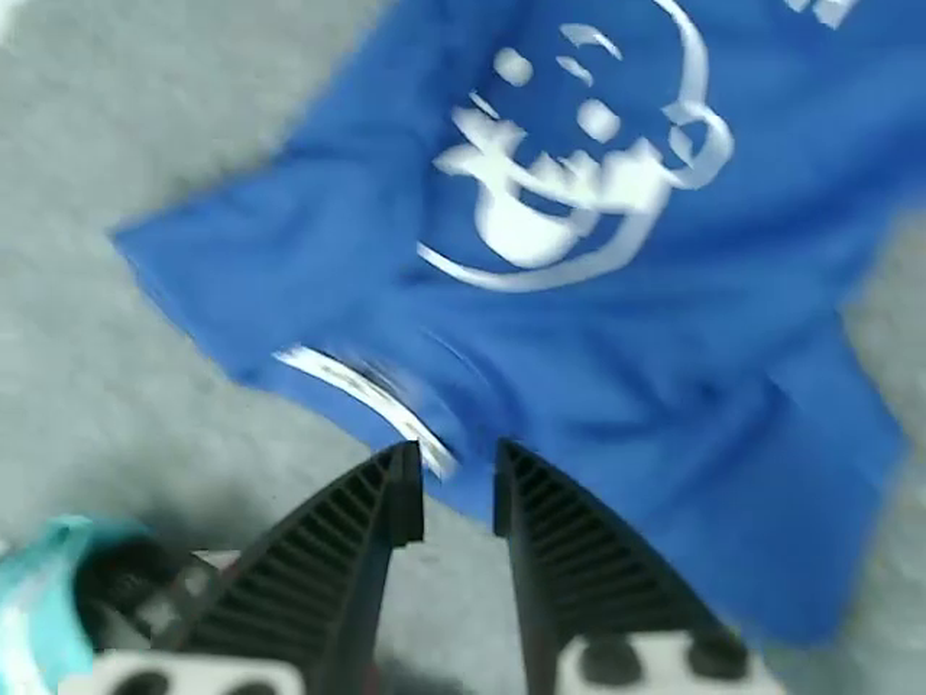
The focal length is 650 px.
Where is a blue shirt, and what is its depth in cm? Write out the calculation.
Position in the image: (608, 333)
Edges: (174, 322), (842, 322)
Size in pixels = 842 - 174 = 668 px
Actual size: about 26.8 cm
Distance = focal length * actual size / size in pixels = 650 * 26.8 / 668 = 26.1 cm
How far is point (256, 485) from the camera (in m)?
0.301
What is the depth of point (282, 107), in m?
0.288
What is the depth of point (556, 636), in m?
0.081
